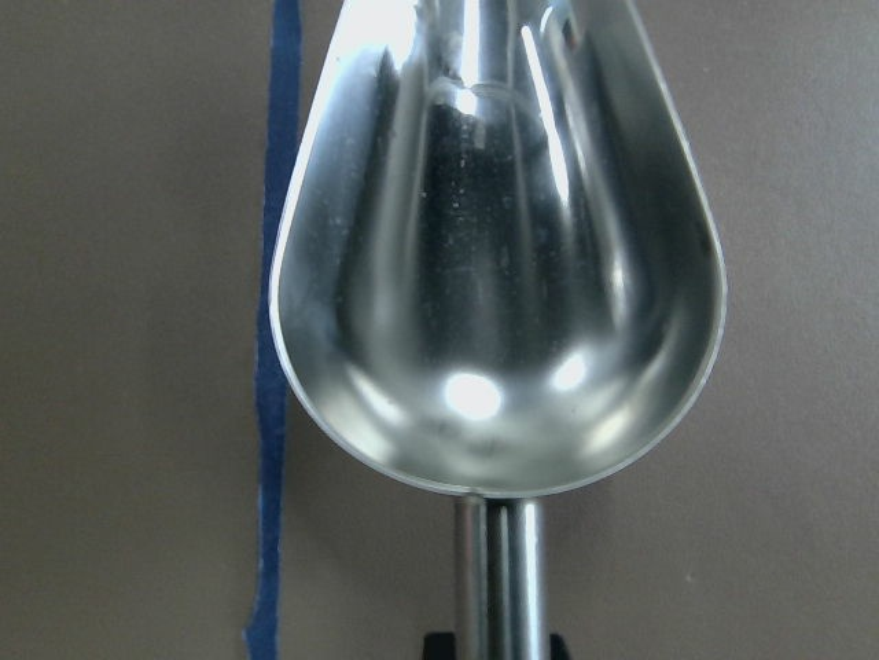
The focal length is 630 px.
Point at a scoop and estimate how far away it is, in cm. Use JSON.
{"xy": [499, 292], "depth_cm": 15.1}
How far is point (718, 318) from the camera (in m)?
0.148
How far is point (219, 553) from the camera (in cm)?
18.2
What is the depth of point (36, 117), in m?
0.198
